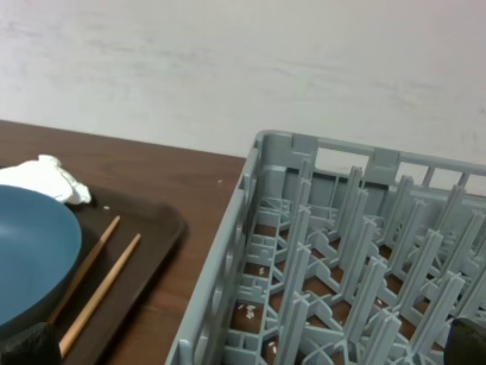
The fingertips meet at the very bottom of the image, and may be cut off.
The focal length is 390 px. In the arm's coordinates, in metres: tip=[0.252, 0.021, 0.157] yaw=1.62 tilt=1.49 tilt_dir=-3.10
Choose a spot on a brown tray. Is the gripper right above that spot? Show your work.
Brown tray: pixel (151, 219)
Where the gripper would land: below the image
Offset right in the image ≈ -0.098 m
Offset up in the image ≈ 0.307 m
Image right, in the arm's axes = (cos(yaw), sin(yaw)) = (cos(1.62), sin(1.62)) = (-0.049, 0.999)
Image up, in the arm's axes = (-sin(yaw), cos(yaw)) = (-0.999, -0.049)
Move = offset right × image right + offset up × image up = -0.098 × (-0.049, 0.999) + 0.307 × (-0.999, -0.049) = (-0.302, -0.113) m
New position = tip + move = (0.252, 0.021) + (-0.302, -0.113) = (-0.050, -0.092) m
Length of the move = √((-0.302)² + (-0.113)²) = 0.322 m
Lined up (within 0.02 m)? 0.322 ≥ 0.02, so no
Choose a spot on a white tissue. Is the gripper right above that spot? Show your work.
White tissue: pixel (40, 176)
Where the gripper would land: below the image
Offset right in the image ≈ -0.222 m
Offset up in the image ≈ 0.318 m
Image right, in the arm's axes = (cos(yaw), sin(yaw)) = (cos(1.62), sin(1.62)) = (-0.049, 0.999)
Image up, in the arm's axes = (-sin(yaw), cos(yaw)) = (-0.999, -0.049)
Move = offset right × image right + offset up × image up = -0.222 × (-0.049, 0.999) + 0.318 × (-0.999, -0.049) = (-0.307, -0.237) m
New position = tip + move = (0.252, 0.021) + (-0.307, -0.237) = (-0.055, -0.216) m
Length of the move = √((-0.307)² + (-0.237)²) = 0.388 m
Lined up (within 0.02 m)? 0.388 ≥ 0.02, so no
